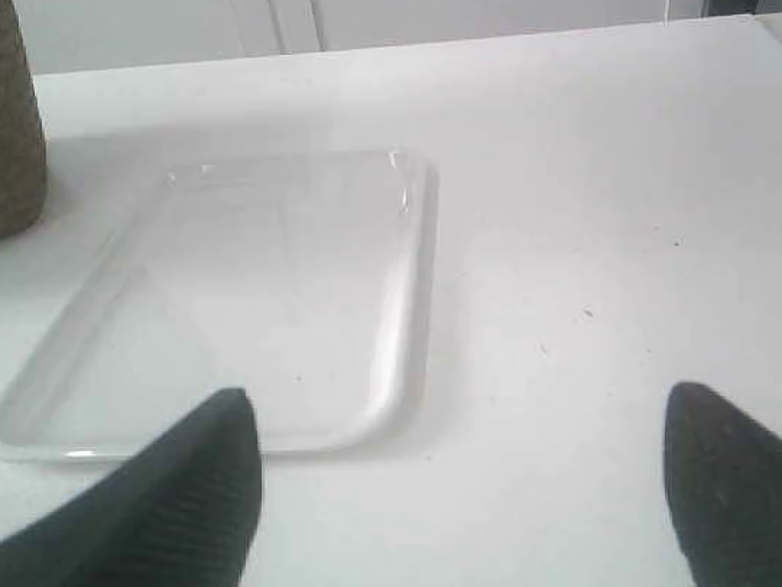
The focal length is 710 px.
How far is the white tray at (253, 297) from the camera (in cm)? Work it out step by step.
Real size ~ 20.2 cm
Edge pixels: (62, 310), (428, 302)
Apparent size = sqrt((428 - 62)**2 + (310 - 302)**2) = 366 px
Depth = focal length * real size / apparent size = 710 * 20.2 / 366 = 39.2 cm
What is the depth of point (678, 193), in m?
0.448
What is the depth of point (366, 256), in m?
0.419
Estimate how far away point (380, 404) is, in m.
0.326
